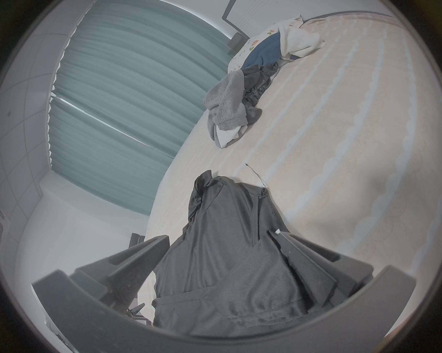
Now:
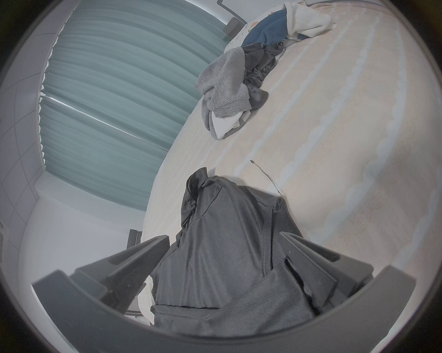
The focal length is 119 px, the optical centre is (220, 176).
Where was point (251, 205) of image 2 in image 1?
[244, 194]
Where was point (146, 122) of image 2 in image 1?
[154, 130]
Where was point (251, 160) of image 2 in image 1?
[246, 164]
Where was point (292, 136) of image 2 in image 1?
[275, 145]
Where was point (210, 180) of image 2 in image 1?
[214, 179]
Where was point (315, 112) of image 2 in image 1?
[293, 126]
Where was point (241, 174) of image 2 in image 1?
[238, 174]
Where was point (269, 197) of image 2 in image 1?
[257, 188]
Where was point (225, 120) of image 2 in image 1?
[226, 132]
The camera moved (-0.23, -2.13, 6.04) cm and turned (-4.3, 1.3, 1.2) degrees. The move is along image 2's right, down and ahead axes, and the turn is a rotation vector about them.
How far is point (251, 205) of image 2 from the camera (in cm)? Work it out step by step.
In image 1: (244, 194)
Lens distortion: small
Corrected for the turn = (244, 194) rotated by (4.3, -1.3, -1.2) degrees = (241, 184)
Disparity in y = 184 - 205 = -21 px
Pixels from centre = 184 - 176 = 8 px
Depth = (focal length · move down - pixels from centre · move ahead) / disparity = (119 · (-2.13) - 8 · 6.04) / (-21) = (-253.47 - 48.32) / (-21) = -301.79 / (-21) = 14.4 cm
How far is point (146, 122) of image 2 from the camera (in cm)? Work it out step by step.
In image 1: (154, 130)
Lens distortion: too large to triangulate
Estimated depth ≈ 123.2 cm
